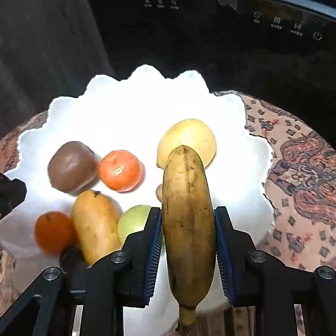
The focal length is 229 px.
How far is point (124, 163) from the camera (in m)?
0.226
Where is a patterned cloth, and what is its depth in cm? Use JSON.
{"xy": [313, 179], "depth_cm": 23.4}
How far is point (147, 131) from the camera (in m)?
0.274
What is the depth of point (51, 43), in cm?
40.1
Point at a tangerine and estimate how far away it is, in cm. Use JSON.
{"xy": [120, 170], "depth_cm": 22.4}
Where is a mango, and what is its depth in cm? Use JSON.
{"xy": [94, 226], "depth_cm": 19.0}
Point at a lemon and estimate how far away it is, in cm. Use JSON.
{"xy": [184, 132], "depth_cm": 21.5}
